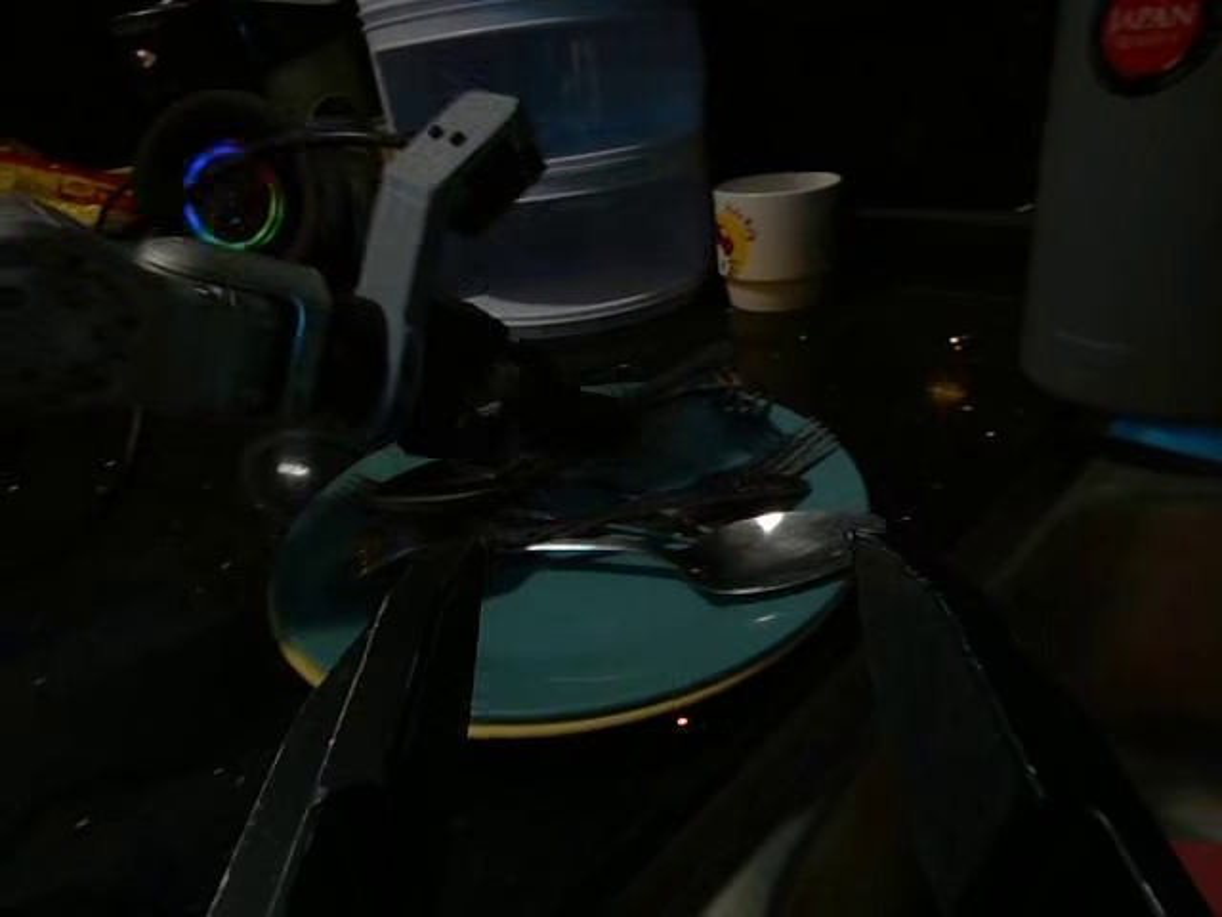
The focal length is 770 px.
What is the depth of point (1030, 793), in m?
0.065
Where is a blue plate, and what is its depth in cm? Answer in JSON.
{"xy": [600, 644], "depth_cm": 24.6}
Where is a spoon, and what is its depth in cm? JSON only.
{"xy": [774, 553], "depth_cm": 25.1}
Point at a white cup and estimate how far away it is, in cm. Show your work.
Pixel: (774, 218)
Opposite edges: (716, 241), (831, 241)
Size in pixels = 831 - 716 = 115 px
Real size ~ 7.6 cm
Distance from the camera = focal length * real size / size in pixels = 770 * 7.6 / 115 = 50.9 cm
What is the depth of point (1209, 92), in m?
0.280
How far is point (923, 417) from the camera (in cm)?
37.3
